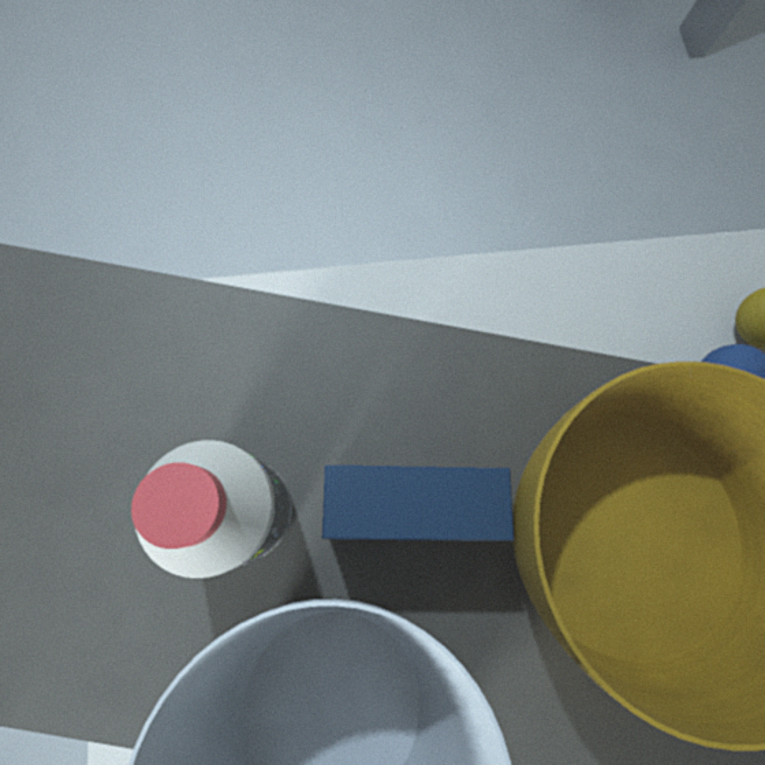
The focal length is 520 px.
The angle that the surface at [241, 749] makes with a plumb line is 14 deg.
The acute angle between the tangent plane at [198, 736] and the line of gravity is 11 deg.
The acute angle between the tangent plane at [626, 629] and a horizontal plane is 0 deg.
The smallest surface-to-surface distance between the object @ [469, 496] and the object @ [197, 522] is 2 cm.
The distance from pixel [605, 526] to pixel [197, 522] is 23 cm.
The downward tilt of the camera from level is 75 deg.
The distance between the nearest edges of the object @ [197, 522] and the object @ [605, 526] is 11 cm.
